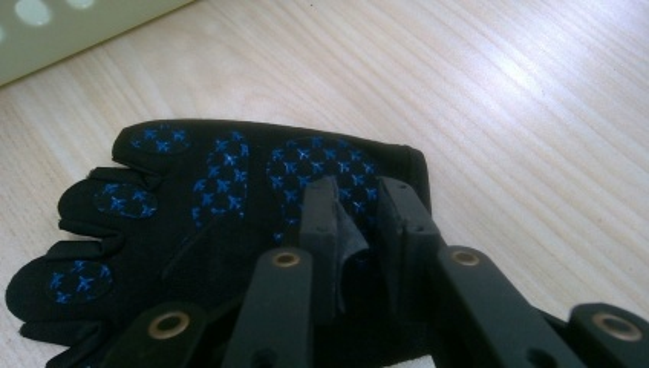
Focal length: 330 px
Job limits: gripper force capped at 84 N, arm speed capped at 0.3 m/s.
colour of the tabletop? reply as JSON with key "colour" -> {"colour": "light beige"}
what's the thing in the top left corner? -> Part of a pale plastic basket or bin with round holes
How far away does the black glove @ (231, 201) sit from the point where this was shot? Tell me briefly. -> Somewhere near 0.088 m.
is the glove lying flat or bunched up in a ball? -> The glove is lying flat on the table.
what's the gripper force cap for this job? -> The gripper force is capped at 84 N.
